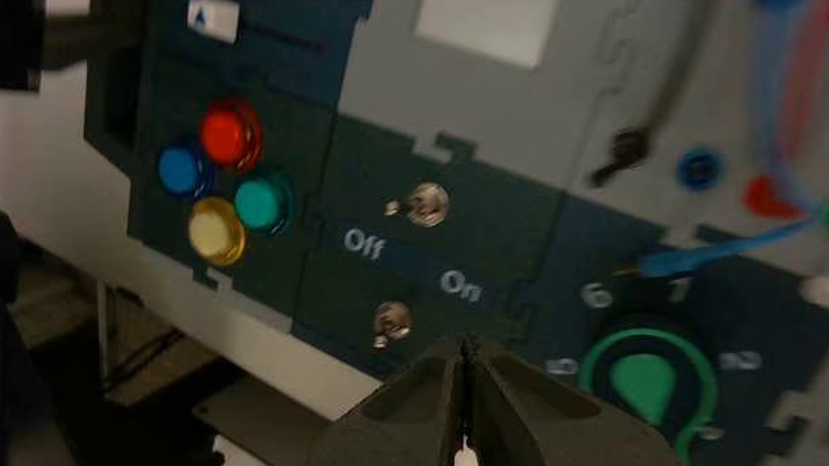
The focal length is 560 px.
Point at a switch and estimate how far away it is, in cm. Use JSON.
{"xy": [210, 12], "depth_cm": 23.7}
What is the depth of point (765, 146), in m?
0.182
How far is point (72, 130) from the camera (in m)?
0.426
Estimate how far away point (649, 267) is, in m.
0.188
